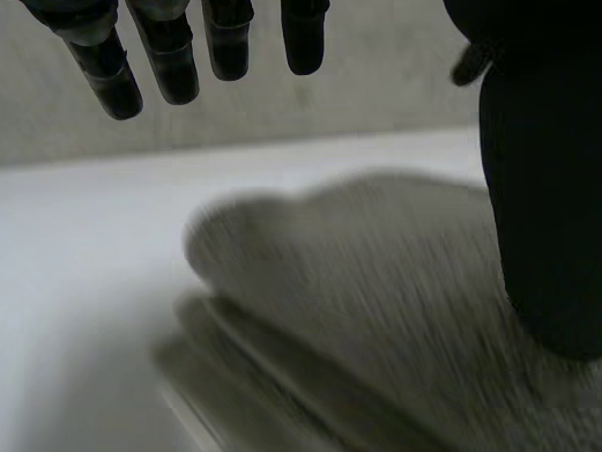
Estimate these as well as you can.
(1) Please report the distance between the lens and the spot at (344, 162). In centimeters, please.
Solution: 66.6 centimeters
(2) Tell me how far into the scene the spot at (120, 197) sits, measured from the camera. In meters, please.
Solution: 0.513 meters
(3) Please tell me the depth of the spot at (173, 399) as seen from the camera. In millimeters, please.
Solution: 295 millimeters
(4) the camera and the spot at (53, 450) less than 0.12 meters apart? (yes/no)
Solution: no
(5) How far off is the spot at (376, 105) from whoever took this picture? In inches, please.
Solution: 30.6 inches
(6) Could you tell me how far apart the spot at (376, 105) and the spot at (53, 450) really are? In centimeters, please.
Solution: 67.4 centimeters
